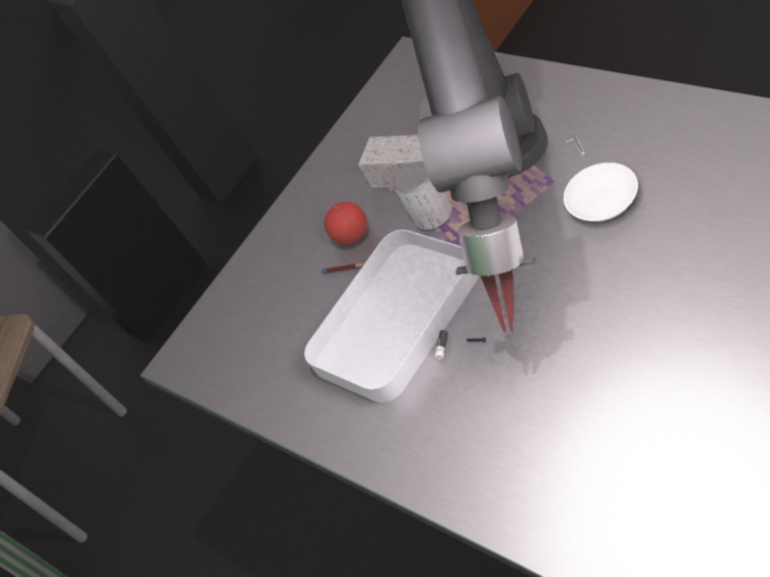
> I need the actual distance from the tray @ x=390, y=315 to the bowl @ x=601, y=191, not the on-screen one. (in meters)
0.42 meters
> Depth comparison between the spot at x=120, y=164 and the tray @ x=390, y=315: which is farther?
The spot at x=120, y=164
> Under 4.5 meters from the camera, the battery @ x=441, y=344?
Yes
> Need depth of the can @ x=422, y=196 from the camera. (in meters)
1.95 meters
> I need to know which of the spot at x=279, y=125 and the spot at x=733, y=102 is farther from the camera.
The spot at x=279, y=125
